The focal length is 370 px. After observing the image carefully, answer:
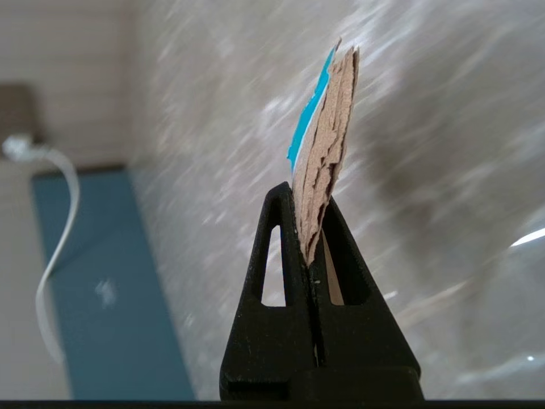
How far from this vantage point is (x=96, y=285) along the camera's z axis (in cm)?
62.7

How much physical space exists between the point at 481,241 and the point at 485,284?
16 mm

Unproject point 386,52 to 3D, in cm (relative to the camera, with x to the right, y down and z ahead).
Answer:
(4.7, -6.2, 15.0)

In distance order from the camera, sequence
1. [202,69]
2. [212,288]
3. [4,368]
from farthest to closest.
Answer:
[4,368] → [212,288] → [202,69]

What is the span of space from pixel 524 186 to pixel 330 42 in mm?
109

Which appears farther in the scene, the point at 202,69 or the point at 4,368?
the point at 4,368

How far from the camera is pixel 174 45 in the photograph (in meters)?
0.374

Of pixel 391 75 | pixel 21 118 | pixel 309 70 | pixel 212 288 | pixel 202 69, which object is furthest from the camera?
pixel 21 118

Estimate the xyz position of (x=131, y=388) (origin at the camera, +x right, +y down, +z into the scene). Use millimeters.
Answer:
(-228, 297, 579)

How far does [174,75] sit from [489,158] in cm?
35.1

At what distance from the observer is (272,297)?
275 mm

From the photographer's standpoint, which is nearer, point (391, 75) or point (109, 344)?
point (391, 75)

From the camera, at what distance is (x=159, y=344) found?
0.625m

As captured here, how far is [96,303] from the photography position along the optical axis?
61.4cm

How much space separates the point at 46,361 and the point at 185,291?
1.184 ft

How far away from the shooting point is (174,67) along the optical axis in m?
0.391

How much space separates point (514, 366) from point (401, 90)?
0.110m

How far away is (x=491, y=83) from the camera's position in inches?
4.63

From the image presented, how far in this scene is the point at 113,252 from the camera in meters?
0.663

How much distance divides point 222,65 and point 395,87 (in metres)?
0.176

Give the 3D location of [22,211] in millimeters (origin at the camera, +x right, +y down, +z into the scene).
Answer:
(-527, 14, 749)

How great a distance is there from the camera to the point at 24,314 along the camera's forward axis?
67.8 cm
